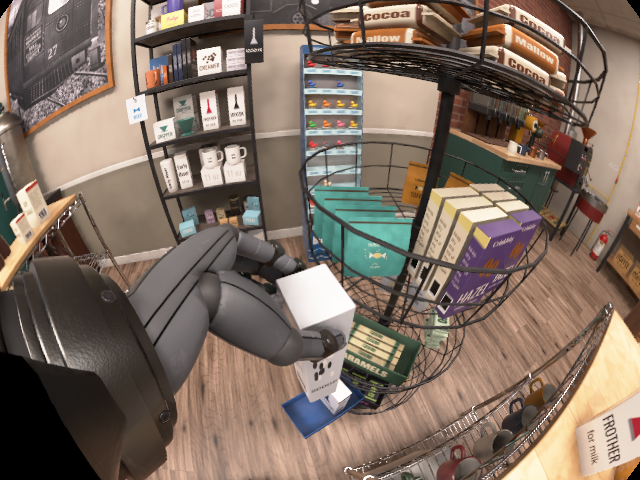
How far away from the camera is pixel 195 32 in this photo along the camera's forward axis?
74.9 centimetres

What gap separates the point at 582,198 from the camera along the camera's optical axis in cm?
142.3

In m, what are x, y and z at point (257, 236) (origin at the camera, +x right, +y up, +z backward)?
(-0.409, 0.023, -1.498)

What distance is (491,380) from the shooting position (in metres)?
0.890

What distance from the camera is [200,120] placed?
1.166 meters

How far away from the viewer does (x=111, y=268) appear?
1488 mm

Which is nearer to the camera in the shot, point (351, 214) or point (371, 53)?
point (371, 53)

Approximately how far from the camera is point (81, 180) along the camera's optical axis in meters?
1.027

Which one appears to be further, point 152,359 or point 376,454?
point 376,454

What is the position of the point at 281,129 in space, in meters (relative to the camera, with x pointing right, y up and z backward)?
(-0.243, 0.697, -1.355)

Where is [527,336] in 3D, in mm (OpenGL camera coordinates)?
(1413, -657, -1056)

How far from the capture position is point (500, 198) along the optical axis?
28.9 cm

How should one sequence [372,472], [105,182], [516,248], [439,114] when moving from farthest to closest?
[105,182], [372,472], [439,114], [516,248]

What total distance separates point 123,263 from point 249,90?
1768 mm

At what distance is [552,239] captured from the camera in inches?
74.38

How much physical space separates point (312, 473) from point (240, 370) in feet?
2.019

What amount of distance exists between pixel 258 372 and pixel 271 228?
1081mm

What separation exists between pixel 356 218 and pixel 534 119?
2.413 metres

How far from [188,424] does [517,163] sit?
259.3cm

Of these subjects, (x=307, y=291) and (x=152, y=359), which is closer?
(x=152, y=359)

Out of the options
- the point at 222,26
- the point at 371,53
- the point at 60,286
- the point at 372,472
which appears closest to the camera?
the point at 60,286

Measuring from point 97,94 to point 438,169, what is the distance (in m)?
1.833

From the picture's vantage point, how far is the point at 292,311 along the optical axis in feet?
0.407
